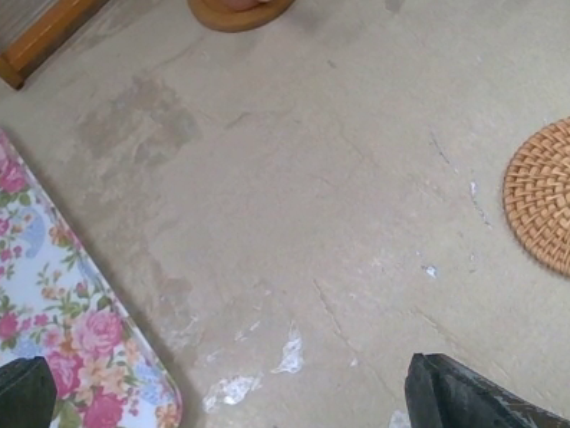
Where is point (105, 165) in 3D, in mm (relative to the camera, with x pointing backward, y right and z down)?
(-424, -124, -32)

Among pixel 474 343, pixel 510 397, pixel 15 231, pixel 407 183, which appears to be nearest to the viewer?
pixel 510 397

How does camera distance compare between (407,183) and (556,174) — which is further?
(407,183)

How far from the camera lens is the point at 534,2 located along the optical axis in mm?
391

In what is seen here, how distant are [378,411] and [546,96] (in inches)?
7.92

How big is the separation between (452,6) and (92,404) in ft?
1.082

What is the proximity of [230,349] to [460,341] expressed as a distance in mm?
124

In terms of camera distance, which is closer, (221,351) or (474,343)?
(474,343)

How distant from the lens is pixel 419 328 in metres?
0.321

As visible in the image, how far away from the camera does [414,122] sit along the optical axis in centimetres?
37.7

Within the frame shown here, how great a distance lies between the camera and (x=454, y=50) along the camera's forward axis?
0.391 meters

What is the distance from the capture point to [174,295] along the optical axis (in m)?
0.367

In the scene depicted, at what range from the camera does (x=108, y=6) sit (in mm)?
494

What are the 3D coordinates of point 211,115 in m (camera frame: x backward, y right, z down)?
(-0.419, -0.050, -0.065)

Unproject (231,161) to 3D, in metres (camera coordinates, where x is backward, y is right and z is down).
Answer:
(-0.399, -0.035, -0.033)

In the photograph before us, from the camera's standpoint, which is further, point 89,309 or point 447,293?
point 89,309

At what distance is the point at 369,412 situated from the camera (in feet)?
1.013

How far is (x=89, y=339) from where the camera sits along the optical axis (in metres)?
0.365

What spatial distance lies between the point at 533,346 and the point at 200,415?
177 mm

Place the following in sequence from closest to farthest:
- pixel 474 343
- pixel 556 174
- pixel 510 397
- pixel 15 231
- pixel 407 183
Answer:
1. pixel 510 397
2. pixel 474 343
3. pixel 556 174
4. pixel 407 183
5. pixel 15 231

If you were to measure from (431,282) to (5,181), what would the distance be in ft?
1.003

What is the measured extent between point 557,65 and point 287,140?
0.533 feet

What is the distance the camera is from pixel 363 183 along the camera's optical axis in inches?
14.45
